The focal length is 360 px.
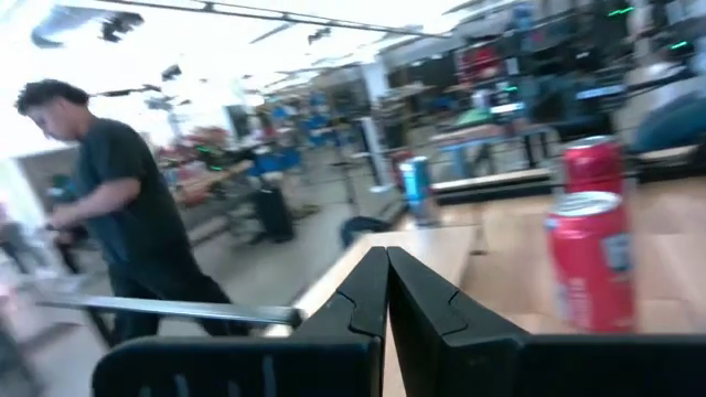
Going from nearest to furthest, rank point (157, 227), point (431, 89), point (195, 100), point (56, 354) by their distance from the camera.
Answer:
point (157, 227)
point (56, 354)
point (195, 100)
point (431, 89)

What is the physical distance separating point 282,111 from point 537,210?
440.1 centimetres

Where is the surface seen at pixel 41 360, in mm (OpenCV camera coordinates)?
(-2244, 1132, 2532)

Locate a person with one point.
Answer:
(121, 210)

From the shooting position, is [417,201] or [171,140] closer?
[417,201]

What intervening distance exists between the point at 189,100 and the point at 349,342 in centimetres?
441.4

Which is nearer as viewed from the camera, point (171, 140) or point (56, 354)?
point (56, 354)

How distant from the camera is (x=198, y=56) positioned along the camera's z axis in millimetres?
3923

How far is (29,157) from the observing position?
10.019 ft

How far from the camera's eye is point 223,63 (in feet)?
13.570

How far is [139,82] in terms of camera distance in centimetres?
360.3

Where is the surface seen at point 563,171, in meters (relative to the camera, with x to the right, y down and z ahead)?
(0.408, -0.060, 0.698)

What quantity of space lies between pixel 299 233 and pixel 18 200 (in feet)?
8.238

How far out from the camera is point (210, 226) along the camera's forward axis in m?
4.096

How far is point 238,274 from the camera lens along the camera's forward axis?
3276 millimetres

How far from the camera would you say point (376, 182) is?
480.0 centimetres

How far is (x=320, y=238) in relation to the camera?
11.739ft

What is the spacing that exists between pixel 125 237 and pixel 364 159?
3.549m
